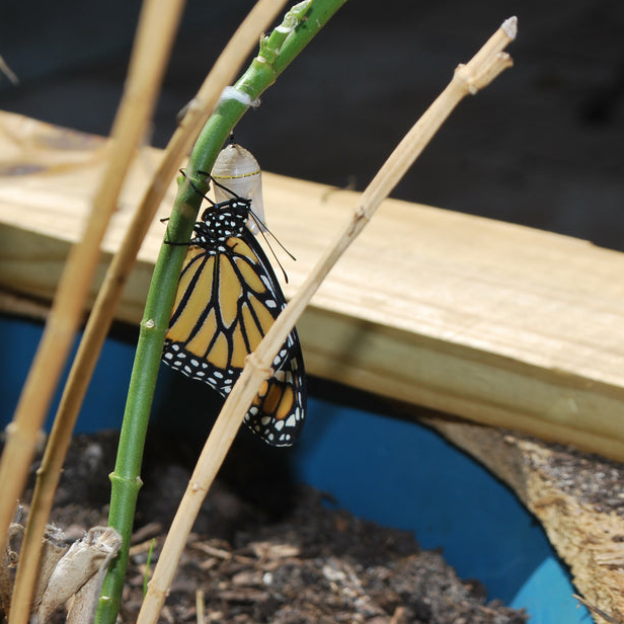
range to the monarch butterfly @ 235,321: 0.350 m.
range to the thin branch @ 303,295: 0.246 m.
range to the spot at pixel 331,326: 0.396 m.
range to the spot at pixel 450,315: 0.395 m.
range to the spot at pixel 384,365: 0.397 m.
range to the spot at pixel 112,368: 0.449 m.
